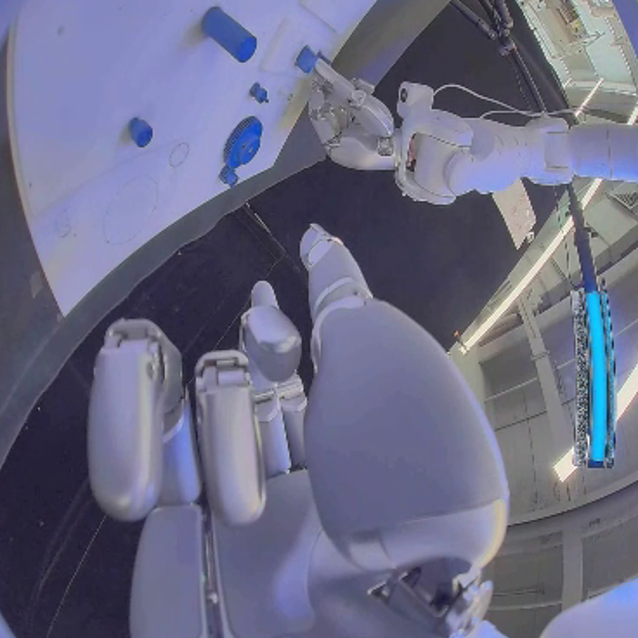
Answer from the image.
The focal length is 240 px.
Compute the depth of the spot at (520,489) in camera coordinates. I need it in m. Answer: 1.65m.
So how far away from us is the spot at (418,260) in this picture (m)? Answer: 1.08m.
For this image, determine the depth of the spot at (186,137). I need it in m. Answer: 0.18m.
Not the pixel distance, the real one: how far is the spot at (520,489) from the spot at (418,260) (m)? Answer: 2.39m.
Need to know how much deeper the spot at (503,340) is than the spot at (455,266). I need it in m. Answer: 1.33m.
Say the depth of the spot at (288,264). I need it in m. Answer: 1.23m.
